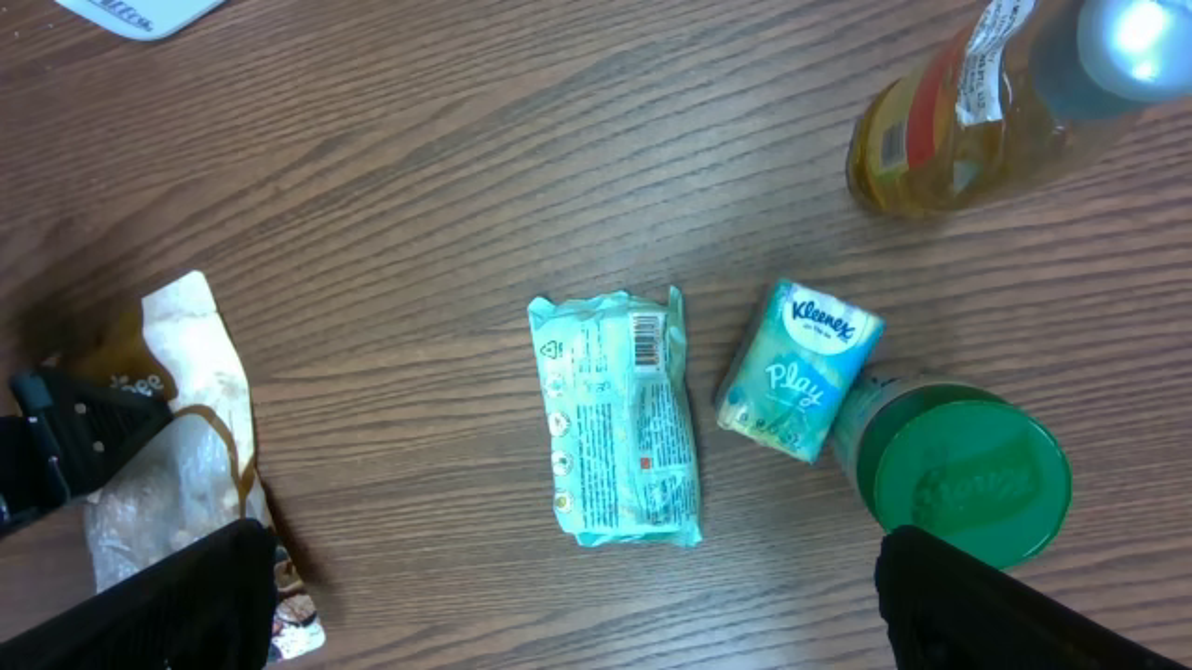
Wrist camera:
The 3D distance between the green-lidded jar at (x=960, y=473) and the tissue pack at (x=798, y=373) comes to 7.6 cm.
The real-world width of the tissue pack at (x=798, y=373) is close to 5.2 cm.
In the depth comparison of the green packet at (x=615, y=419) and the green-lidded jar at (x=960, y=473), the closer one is the green-lidded jar.
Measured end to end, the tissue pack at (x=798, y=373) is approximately 7.3 cm.
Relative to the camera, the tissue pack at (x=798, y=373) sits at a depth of 27.1 cm.
